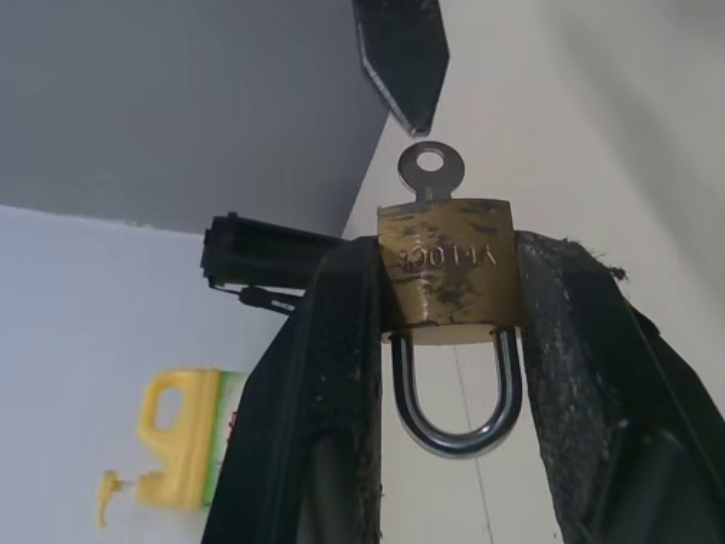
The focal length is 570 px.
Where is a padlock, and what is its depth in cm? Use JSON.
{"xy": [448, 248], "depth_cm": 9.2}
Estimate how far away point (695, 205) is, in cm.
19.8
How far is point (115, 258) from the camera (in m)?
0.82
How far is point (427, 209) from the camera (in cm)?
9.6
